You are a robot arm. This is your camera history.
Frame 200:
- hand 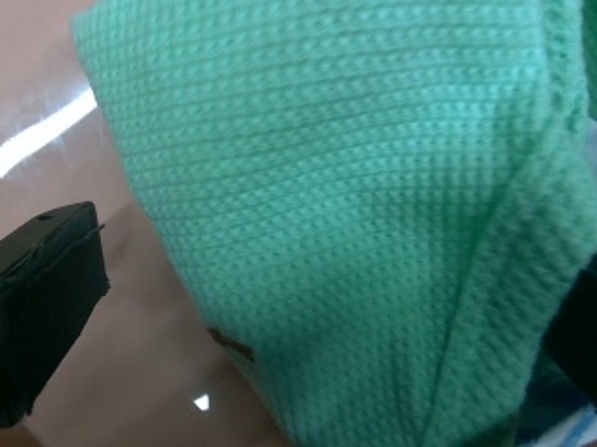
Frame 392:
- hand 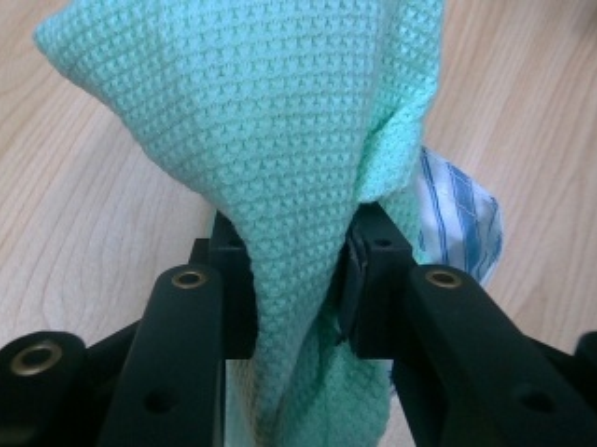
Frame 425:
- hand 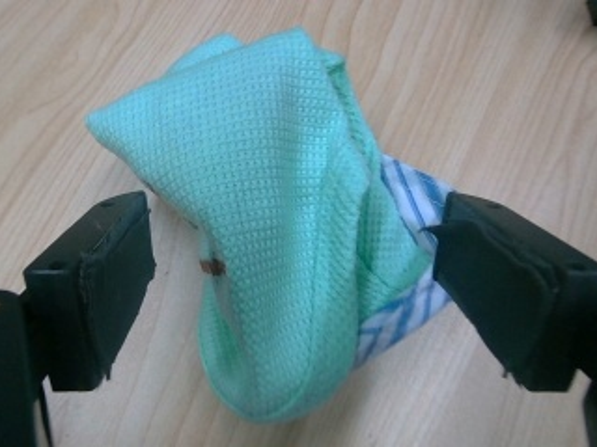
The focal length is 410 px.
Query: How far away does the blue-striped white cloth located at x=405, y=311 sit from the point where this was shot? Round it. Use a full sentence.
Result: The z-distance from the camera to the blue-striped white cloth located at x=405, y=311 is 13 cm.
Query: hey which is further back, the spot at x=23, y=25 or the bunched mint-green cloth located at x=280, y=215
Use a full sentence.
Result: Between the bunched mint-green cloth located at x=280, y=215 and the spot at x=23, y=25, the one that lies farther from the camera is the spot at x=23, y=25.
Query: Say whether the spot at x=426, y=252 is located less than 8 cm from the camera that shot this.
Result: no
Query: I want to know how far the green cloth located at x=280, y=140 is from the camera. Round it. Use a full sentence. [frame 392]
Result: The green cloth located at x=280, y=140 is at a depth of 8 cm.
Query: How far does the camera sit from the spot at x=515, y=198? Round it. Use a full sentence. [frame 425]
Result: From where the picture was taken, the spot at x=515, y=198 is about 18 cm away.
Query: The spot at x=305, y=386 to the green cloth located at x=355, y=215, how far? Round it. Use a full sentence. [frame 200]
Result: distance from the spot at x=305, y=386 to the green cloth located at x=355, y=215 is roughly 4 cm
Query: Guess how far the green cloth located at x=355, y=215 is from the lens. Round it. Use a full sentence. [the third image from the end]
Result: Seen from the camera, the green cloth located at x=355, y=215 lies at a depth of 7 cm.
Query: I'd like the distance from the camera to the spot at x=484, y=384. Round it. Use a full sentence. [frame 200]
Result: The distance between the lens and the spot at x=484, y=384 is 7 cm.
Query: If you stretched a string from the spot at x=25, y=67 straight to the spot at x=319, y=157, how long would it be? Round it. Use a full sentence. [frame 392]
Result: The segment joining the spot at x=25, y=67 and the spot at x=319, y=157 has a length of 16 cm.
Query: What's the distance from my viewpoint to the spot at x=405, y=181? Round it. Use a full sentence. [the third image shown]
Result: The spot at x=405, y=181 sits 14 cm from the camera.
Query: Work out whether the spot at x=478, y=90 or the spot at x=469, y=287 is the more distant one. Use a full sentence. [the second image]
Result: As for the spot at x=478, y=90 and the spot at x=469, y=287, the farther away is the spot at x=478, y=90.
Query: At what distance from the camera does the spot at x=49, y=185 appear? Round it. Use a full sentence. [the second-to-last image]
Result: The camera sees the spot at x=49, y=185 at a depth of 15 cm.
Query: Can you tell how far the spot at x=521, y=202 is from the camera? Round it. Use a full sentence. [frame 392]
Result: The distance from the camera to the spot at x=521, y=202 comes out to 17 cm.
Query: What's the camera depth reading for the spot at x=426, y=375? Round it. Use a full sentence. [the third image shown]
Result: The estimated depth of the spot at x=426, y=375 from the camera is 15 cm.
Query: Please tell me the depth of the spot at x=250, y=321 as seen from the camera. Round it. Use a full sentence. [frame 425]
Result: The spot at x=250, y=321 sits 11 cm from the camera.
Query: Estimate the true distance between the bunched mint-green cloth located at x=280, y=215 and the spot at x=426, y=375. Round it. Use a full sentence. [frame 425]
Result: The straight-line distance between the bunched mint-green cloth located at x=280, y=215 and the spot at x=426, y=375 is 9 cm.
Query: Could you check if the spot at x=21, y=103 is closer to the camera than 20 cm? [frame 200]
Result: yes
